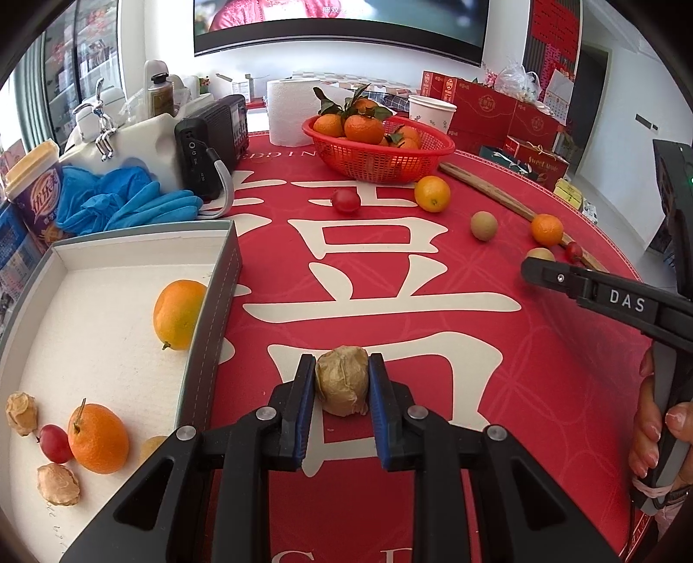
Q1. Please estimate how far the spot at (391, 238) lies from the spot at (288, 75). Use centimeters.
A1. 168.5 centimeters

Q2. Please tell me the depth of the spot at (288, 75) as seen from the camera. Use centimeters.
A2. 119.4 centimeters

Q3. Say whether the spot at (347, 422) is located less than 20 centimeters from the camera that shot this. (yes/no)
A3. yes

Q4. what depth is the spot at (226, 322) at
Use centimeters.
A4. 13.7 centimeters

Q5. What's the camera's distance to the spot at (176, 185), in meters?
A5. 0.200 meters

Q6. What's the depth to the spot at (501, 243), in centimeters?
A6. 20.6 centimeters

